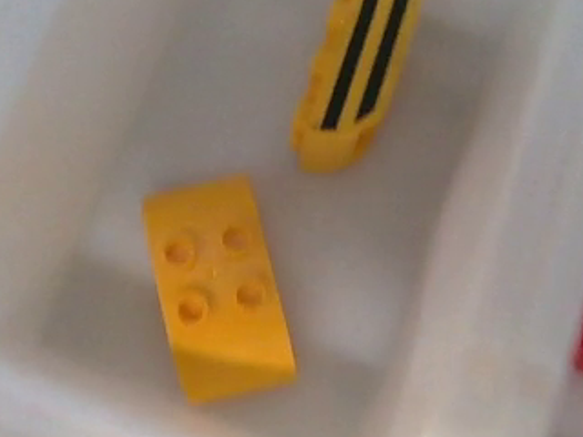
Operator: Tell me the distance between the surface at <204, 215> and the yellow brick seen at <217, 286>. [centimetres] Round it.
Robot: 2 cm.
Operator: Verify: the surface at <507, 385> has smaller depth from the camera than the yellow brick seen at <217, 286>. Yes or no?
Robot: Yes.
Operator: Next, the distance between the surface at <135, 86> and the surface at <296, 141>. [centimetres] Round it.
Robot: 5 cm.
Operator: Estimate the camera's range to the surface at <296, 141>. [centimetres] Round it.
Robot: 21 cm.
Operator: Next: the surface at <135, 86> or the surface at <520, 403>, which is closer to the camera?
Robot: The surface at <520, 403>.
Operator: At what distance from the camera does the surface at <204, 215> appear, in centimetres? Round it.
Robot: 20 cm.
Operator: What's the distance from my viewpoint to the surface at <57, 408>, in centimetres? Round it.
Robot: 16 cm.
